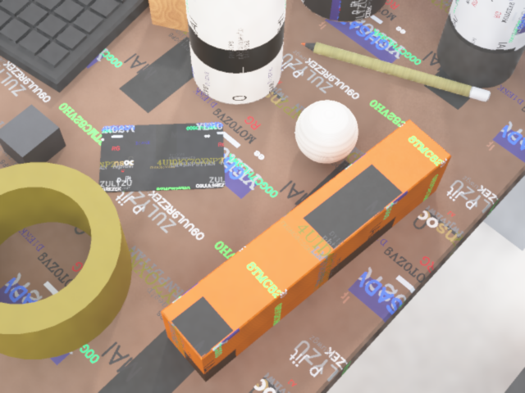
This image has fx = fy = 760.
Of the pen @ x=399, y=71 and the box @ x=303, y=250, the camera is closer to the box.
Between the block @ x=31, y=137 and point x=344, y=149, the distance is 21.0 centimeters.
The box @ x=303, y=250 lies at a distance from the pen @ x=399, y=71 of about 18.6 centimeters.
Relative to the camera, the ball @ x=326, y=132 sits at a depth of 49.9 centimeters.
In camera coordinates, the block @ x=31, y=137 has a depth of 51.1 centimeters.
